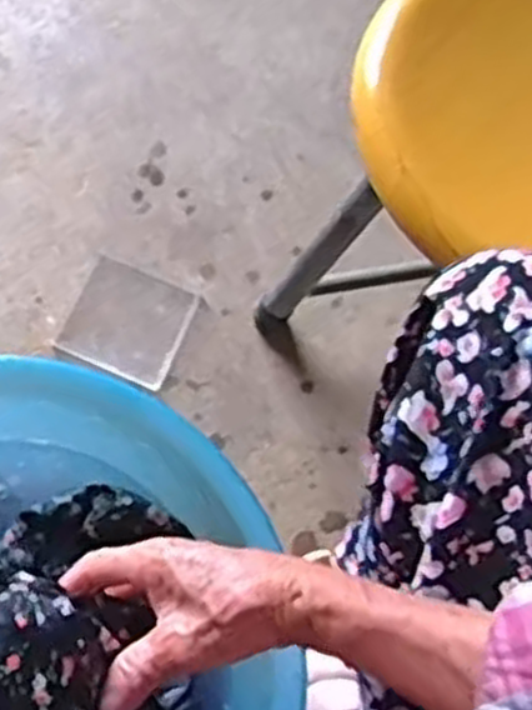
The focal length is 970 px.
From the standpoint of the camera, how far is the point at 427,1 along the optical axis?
63.9cm

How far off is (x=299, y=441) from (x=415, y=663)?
1.314 feet

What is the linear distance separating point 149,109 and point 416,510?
555 millimetres

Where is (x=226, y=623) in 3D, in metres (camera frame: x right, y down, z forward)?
(-0.020, 0.126, 0.464)

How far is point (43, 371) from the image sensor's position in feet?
2.187

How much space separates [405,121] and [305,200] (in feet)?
1.021

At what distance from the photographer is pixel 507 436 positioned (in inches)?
18.95

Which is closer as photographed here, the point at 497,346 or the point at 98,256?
the point at 497,346

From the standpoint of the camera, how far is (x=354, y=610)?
1.467ft

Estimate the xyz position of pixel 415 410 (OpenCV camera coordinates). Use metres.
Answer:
(0.074, 0.028, 0.512)

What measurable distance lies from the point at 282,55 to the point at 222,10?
0.259 feet

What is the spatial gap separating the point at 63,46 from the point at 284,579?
2.189 ft

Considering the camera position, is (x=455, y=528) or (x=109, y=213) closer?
(x=455, y=528)

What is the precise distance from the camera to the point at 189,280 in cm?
86.3

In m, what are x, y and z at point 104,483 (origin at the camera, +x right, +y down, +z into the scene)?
(-0.123, 0.096, 0.726)

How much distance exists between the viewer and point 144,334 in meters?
0.834

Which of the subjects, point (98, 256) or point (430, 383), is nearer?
point (430, 383)

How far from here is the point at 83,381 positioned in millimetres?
667

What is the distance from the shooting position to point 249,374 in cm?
84.0

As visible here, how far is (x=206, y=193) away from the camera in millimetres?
903

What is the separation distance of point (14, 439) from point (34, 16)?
0.467 metres
